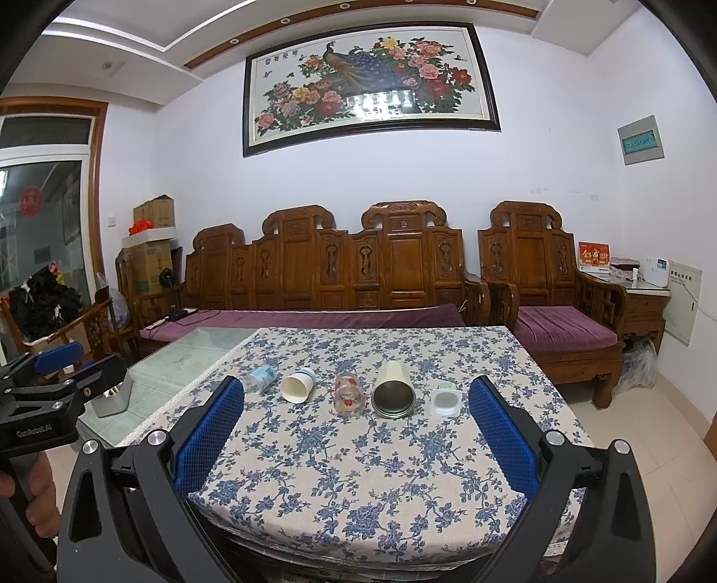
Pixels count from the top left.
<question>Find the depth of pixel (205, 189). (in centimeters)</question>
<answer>188.3 centimeters</answer>
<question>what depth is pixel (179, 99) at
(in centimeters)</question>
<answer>171.5 centimeters</answer>
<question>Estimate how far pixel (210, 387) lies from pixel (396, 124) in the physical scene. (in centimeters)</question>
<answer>173.9 centimeters</answer>
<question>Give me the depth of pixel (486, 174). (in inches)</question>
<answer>57.7 inches</answer>
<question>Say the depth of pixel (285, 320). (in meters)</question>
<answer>1.573 meters</answer>
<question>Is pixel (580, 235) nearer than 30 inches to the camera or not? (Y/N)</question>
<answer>N</answer>
